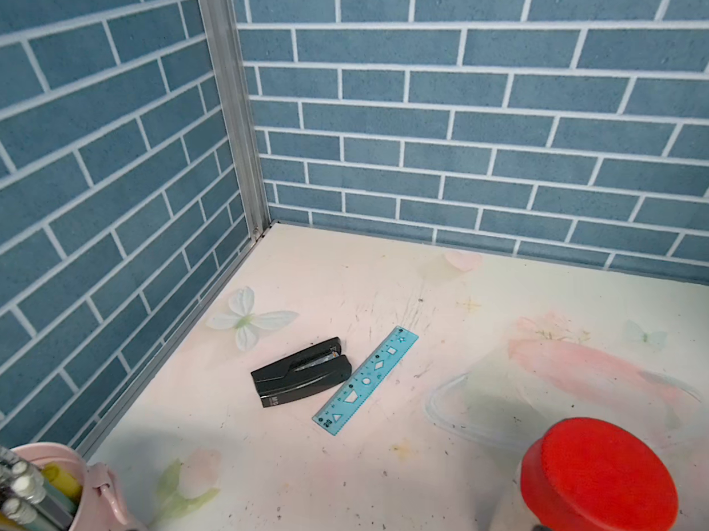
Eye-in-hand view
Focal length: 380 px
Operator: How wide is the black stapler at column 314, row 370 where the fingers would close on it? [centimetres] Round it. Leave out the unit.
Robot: 4
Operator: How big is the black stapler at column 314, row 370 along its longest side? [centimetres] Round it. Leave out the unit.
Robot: 10
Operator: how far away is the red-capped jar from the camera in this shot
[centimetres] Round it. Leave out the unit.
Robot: 20
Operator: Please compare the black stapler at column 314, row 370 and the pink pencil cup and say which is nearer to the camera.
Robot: pink pencil cup
